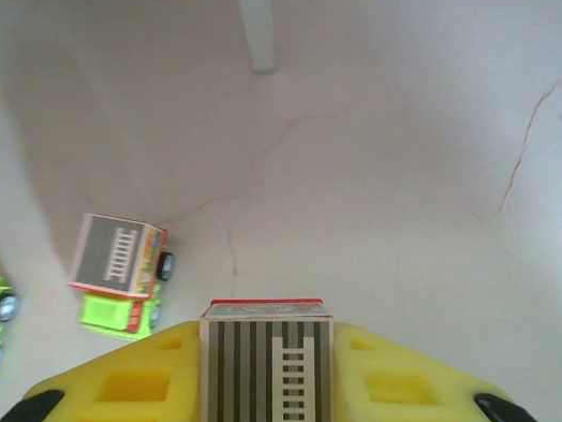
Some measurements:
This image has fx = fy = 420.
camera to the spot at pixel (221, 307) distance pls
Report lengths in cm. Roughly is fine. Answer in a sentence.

That's 9 cm.

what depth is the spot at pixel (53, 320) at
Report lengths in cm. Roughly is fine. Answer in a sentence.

The depth is 19 cm.

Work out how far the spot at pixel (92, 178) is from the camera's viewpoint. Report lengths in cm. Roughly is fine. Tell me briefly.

About 20 cm from the camera.

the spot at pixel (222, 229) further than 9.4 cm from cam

yes

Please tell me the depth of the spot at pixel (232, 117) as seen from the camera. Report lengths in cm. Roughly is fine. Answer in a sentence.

That's 21 cm.

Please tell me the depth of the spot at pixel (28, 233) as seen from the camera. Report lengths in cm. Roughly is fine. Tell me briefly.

About 20 cm.

